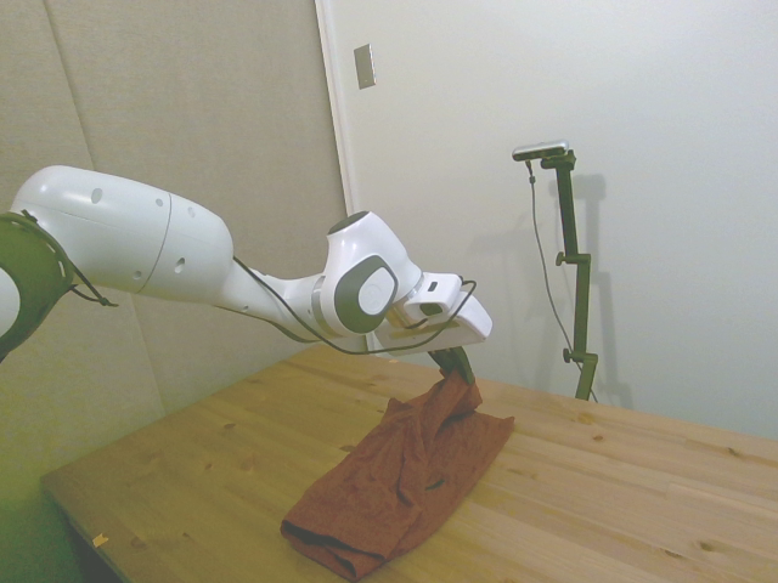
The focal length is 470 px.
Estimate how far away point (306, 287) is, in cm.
65.0
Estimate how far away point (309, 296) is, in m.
0.635
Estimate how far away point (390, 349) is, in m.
0.807
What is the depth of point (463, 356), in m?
0.780
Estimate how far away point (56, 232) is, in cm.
39.4
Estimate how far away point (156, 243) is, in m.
0.438
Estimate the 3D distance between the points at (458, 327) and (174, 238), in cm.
41.1
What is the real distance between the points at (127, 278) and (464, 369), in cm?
51.9
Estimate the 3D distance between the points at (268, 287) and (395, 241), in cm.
18.8
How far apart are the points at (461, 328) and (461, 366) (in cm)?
9.9
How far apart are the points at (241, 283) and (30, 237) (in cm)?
26.7
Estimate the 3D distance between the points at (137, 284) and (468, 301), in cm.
42.3
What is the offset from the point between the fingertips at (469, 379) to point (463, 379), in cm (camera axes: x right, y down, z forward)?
-1.2, -0.2, -1.1
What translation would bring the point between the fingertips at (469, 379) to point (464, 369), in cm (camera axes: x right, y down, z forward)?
-1.3, -2.1, -2.8
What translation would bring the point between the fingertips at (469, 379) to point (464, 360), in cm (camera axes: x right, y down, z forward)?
-1.2, -3.7, -2.5
